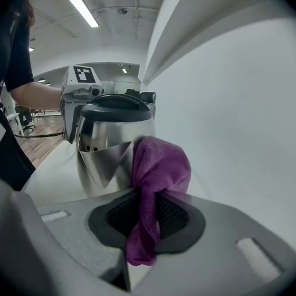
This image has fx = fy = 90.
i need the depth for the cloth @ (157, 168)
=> about 0.103 m
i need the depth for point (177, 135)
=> about 0.557 m
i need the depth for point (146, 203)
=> about 0.092 m
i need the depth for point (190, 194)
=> about 0.281 m
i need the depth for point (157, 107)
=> about 1.020 m
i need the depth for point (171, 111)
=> about 0.646 m
